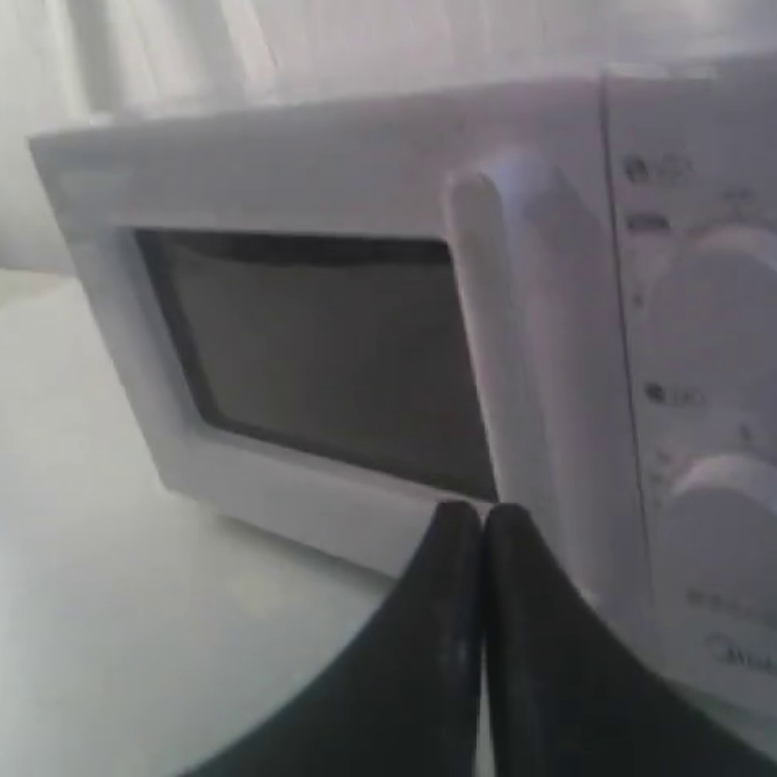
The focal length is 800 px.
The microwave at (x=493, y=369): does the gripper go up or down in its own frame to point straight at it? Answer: down
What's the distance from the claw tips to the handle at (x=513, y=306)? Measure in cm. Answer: 13.8
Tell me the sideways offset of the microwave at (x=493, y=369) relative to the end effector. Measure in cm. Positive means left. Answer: -0.9
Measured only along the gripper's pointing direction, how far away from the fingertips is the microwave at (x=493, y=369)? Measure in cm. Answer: 14.3
